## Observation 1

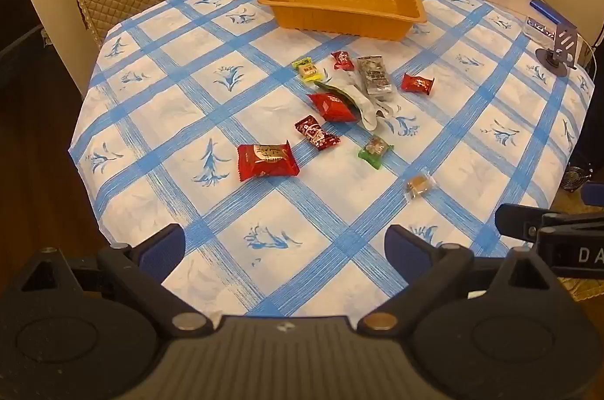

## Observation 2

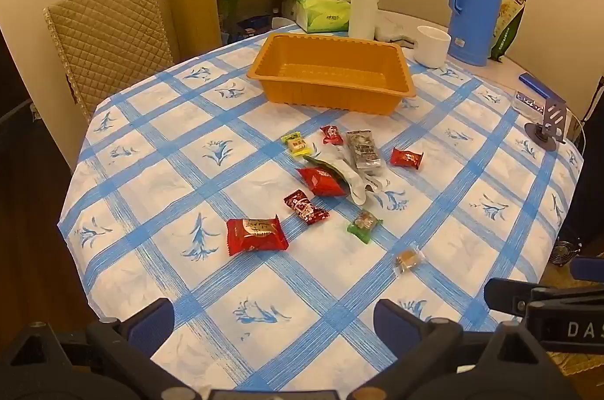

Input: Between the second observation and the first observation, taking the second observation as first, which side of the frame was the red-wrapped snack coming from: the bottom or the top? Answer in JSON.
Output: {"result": "the bottom"}
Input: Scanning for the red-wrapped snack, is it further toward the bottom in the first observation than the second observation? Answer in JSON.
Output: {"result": "no"}
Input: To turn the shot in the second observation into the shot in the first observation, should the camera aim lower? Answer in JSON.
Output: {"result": "yes"}
